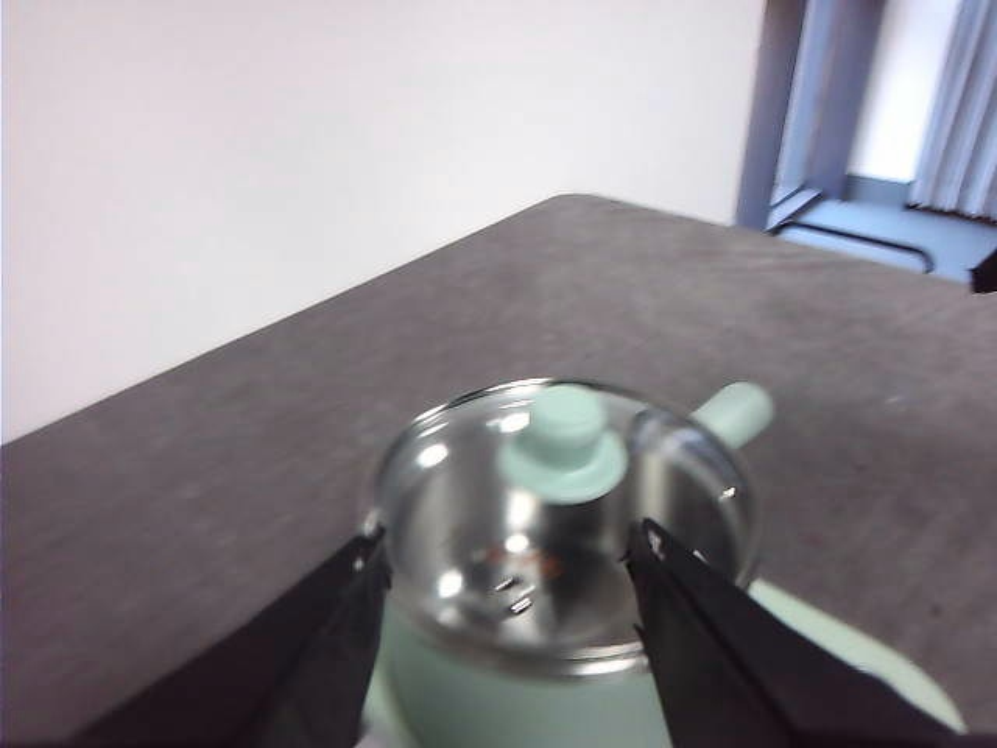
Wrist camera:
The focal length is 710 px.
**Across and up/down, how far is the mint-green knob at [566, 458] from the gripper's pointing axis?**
It's 2.0 cm to the right and 5.4 cm down in the gripper's frame.

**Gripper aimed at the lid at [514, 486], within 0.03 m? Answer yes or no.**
no

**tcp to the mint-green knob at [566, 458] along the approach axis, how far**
About 13.7 cm.

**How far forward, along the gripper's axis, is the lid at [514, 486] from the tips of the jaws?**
It's 14.0 cm.

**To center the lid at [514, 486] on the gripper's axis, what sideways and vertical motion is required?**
To line the gripper up with the lid at [514, 486] in its own frame, it should move 0.1 cm to the right and 6.8 cm down.

